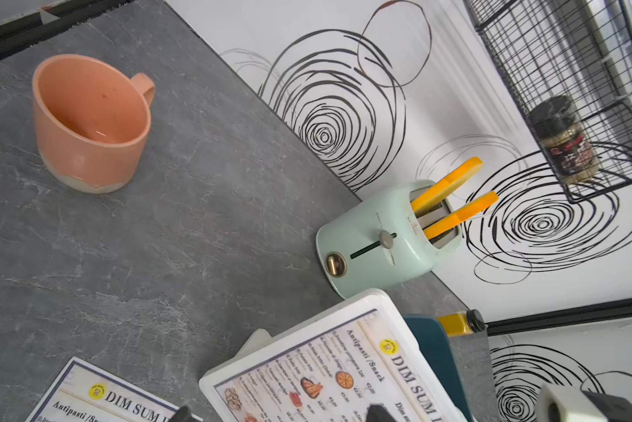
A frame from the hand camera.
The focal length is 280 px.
> Estimate the left/right move needed to align the gripper with the translucent white menu holder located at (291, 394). No need to be exact.
right by 1 cm
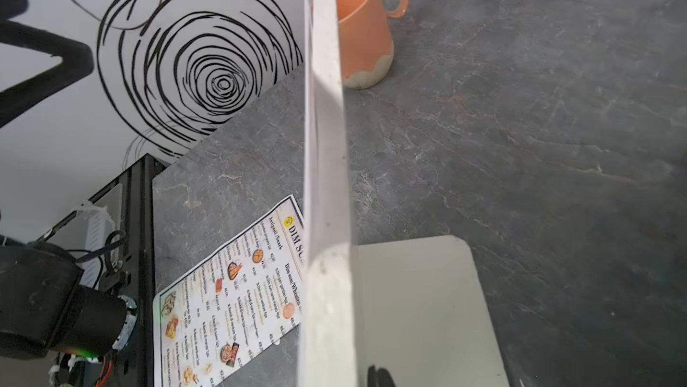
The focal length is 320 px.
> Estimate the left/right move needed to align the gripper with the orange mug. No need to be exact.
right by 2 cm
